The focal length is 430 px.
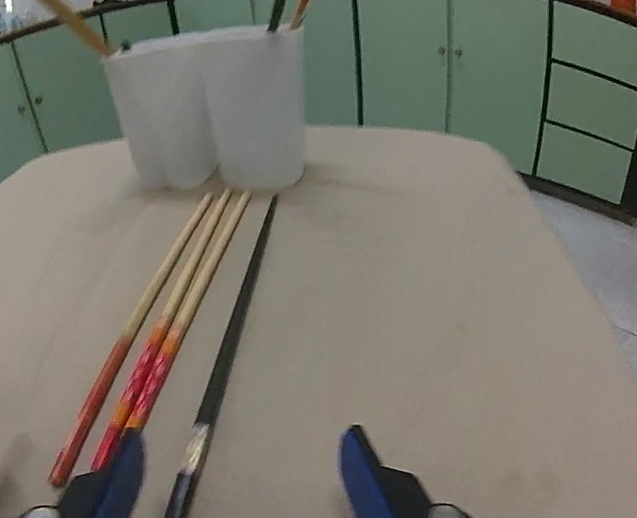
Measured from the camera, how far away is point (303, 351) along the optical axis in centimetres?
18.8

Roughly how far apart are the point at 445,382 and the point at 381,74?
1639 mm

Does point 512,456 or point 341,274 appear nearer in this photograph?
point 512,456

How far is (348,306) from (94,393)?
12.9 centimetres

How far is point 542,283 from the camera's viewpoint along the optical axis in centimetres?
22.9

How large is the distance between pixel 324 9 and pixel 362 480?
5.867 feet

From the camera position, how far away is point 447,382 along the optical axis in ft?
0.57

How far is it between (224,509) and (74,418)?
0.08 metres

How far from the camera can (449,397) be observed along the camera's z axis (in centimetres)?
16.6

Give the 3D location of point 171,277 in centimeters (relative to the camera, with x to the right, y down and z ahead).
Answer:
(-8.5, 1.0, 23.7)

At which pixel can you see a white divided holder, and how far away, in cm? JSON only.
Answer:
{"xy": [214, 108], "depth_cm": 29.6}

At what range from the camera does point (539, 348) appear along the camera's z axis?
0.19 metres

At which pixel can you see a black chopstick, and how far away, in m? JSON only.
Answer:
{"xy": [238, 309], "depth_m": 0.210}

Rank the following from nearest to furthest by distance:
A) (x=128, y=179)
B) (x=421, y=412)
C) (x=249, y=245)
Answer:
1. (x=421, y=412)
2. (x=249, y=245)
3. (x=128, y=179)

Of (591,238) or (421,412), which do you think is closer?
(421,412)

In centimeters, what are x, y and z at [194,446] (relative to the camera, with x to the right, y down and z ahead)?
(-4.5, 7.0, 14.3)

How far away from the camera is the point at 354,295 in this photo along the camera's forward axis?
0.22m

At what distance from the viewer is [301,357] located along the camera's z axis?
18.5cm

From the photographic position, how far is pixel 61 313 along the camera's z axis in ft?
0.69
